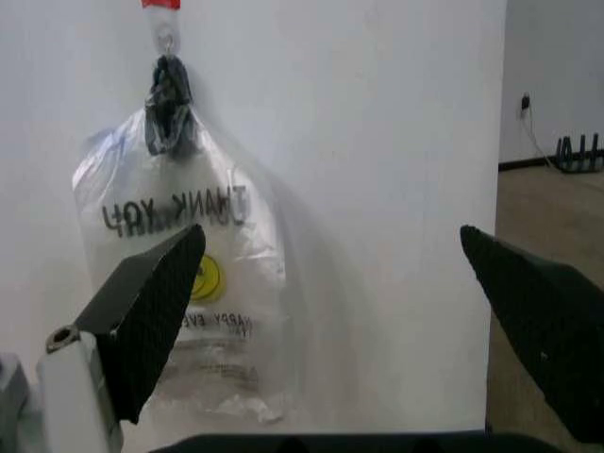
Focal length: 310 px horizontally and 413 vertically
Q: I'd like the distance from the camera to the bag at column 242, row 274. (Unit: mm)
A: 462mm
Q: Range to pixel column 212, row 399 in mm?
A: 503mm
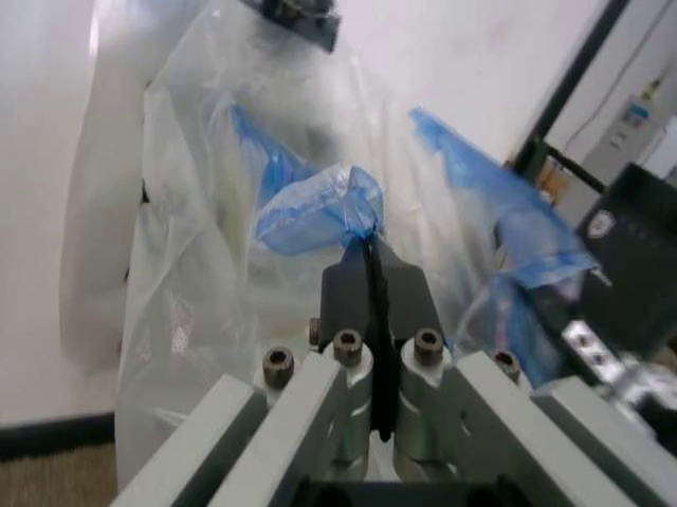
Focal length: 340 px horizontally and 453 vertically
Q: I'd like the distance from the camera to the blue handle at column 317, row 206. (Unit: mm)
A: 146mm
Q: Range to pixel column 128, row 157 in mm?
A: 300mm
